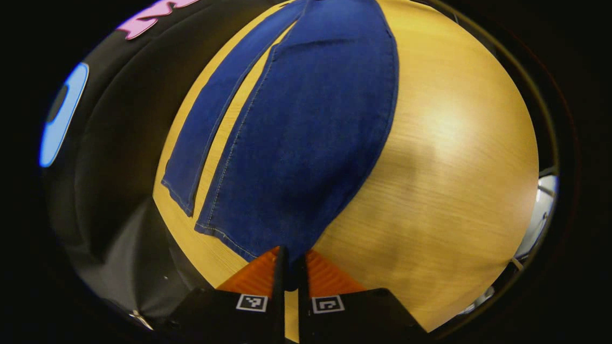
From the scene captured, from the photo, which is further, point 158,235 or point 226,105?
point 158,235

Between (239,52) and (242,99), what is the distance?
19.7 centimetres

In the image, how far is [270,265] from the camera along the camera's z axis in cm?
9.9

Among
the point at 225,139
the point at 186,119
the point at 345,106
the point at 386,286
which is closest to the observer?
the point at 386,286

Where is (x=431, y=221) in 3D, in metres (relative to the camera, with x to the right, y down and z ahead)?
(0.087, 0.038, 0.091)

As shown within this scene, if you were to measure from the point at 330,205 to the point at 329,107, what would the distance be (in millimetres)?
94

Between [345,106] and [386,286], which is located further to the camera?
[345,106]

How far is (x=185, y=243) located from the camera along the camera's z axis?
22.4 centimetres

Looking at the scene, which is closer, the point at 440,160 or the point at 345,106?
the point at 440,160

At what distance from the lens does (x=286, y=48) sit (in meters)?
0.18

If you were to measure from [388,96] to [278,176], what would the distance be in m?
0.12

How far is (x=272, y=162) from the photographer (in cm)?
16.0

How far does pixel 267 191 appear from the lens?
157mm

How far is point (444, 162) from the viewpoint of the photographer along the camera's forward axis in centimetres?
9.3

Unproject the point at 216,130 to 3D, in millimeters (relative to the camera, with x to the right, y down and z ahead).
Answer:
(-132, -71, 224)

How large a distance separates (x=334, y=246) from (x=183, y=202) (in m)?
0.26

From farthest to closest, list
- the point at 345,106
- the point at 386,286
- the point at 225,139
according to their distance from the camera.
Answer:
the point at 225,139 > the point at 345,106 > the point at 386,286

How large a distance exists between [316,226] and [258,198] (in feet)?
0.22

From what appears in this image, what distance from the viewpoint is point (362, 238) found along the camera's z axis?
112 millimetres

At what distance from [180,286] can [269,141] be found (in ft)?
1.73

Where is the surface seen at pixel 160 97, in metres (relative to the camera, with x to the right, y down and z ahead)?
(-0.392, -0.236, 0.303)

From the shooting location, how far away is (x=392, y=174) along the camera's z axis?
0.365ft

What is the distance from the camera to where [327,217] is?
0.13 metres
